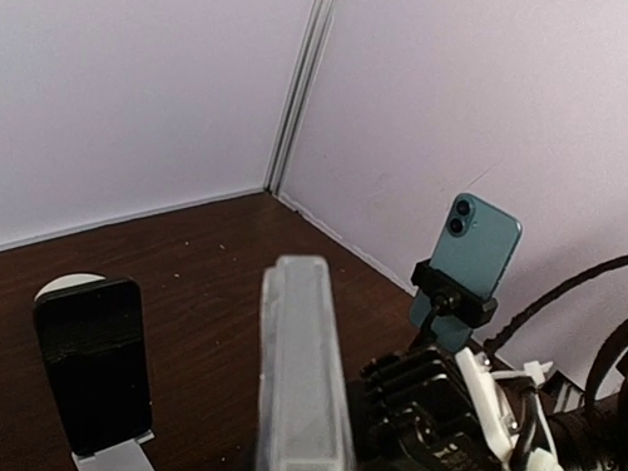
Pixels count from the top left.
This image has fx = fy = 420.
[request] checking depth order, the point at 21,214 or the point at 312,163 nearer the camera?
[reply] the point at 21,214
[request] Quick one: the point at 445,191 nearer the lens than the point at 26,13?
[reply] no
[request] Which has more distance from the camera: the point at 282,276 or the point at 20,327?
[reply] the point at 20,327
